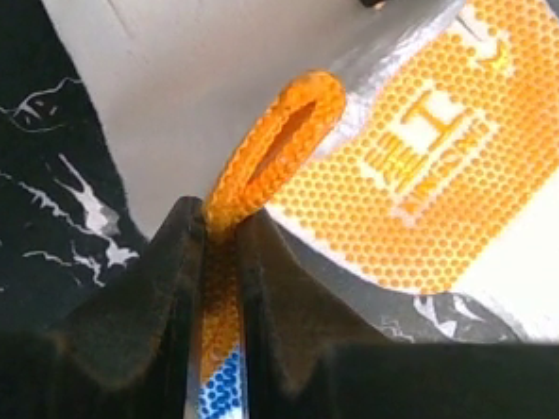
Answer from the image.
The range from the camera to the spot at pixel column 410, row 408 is 3.4 centimetres.
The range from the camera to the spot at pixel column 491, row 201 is 27.6 centimetres.
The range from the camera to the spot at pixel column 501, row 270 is 28.1 centimetres.
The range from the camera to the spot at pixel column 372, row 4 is 23.5 centimetres.
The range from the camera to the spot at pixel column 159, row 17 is 26.3 centimetres.
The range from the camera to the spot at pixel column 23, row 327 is 30.4 centimetres.
